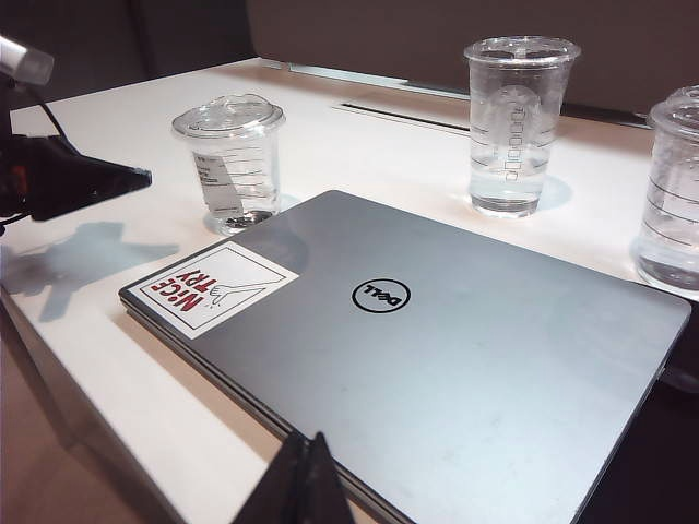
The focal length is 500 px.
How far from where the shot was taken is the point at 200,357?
0.987ft

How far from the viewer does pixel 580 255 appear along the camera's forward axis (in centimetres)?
41.0

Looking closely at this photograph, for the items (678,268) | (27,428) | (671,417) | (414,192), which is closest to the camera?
(671,417)

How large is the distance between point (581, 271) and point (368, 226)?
0.169 m

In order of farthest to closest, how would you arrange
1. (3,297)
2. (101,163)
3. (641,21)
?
1. (641,21)
2. (3,297)
3. (101,163)

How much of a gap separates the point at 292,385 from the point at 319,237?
166mm

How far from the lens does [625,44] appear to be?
2.060 feet

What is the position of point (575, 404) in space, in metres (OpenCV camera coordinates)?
(0.110, 0.073, 0.252)

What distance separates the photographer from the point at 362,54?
3.098 feet

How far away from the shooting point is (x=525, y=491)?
0.214 m

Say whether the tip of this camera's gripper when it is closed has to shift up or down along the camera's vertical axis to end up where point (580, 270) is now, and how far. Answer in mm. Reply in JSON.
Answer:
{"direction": "up", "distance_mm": 30}

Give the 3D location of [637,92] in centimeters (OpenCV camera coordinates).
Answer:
(36.4, -21.8, 64.4)

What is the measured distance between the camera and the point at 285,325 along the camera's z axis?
0.319m

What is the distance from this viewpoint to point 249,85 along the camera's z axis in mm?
1021

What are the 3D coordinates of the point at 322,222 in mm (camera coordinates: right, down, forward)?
(-29, -34, 438)

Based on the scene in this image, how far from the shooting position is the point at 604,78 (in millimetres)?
665

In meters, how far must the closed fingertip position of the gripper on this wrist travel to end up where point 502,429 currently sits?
0.172

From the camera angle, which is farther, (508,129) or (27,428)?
(27,428)

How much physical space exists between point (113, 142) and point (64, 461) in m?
0.737

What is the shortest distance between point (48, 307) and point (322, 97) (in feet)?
2.106

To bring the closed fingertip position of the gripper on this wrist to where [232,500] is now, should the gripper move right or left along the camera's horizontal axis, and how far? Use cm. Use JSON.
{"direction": "left", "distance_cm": 5.1}

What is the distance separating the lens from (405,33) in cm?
85.3

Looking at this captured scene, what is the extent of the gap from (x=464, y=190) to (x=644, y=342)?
0.279 metres

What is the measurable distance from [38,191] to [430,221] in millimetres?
304

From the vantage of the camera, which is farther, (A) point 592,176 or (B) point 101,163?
(A) point 592,176

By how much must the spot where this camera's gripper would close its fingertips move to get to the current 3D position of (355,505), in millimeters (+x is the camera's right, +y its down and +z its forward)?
(9, 78, 138)

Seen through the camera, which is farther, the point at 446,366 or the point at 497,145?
the point at 497,145
